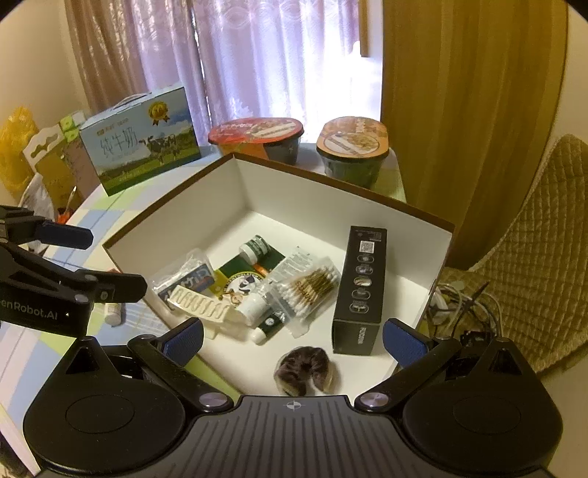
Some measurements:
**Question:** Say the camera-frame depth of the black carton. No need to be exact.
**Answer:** Roughly 26 cm from the viewpoint.

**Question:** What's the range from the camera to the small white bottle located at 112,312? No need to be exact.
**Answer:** Close to 33 cm.

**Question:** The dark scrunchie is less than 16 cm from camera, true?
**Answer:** No

